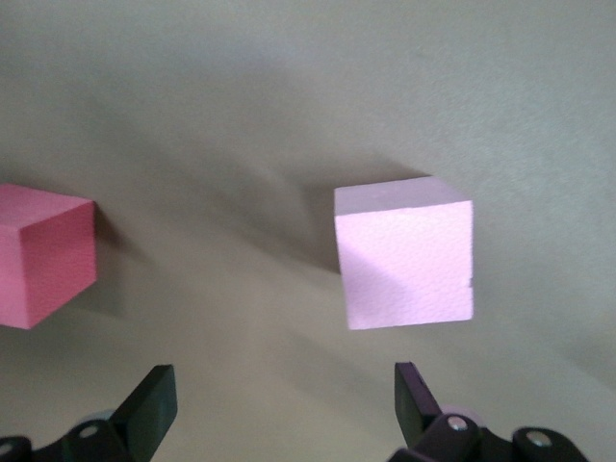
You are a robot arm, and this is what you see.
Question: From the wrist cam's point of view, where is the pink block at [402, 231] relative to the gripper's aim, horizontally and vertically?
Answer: 2.0in to the right / 2.4in up

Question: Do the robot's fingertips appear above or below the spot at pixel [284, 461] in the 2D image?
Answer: above

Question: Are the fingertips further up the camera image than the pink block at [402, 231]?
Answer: no

